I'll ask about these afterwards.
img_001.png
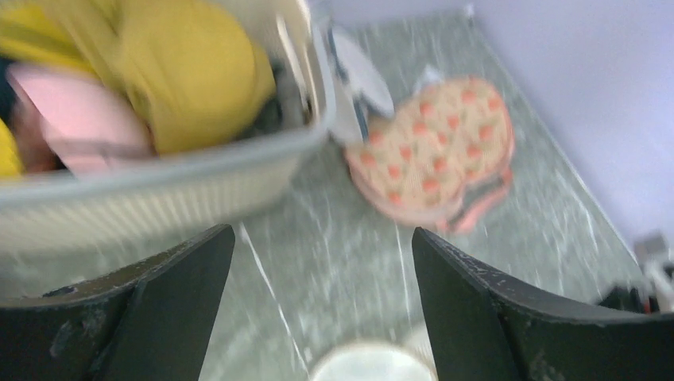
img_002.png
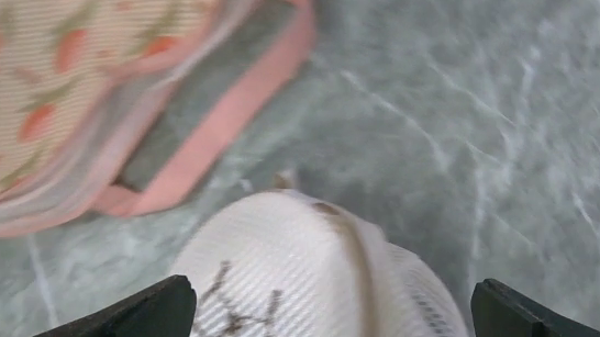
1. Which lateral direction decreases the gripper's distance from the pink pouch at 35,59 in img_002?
Left.
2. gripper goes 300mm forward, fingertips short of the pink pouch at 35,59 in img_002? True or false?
False.
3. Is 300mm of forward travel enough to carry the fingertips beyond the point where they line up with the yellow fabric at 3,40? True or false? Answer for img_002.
True.
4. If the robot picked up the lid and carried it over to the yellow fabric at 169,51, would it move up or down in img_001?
Up.
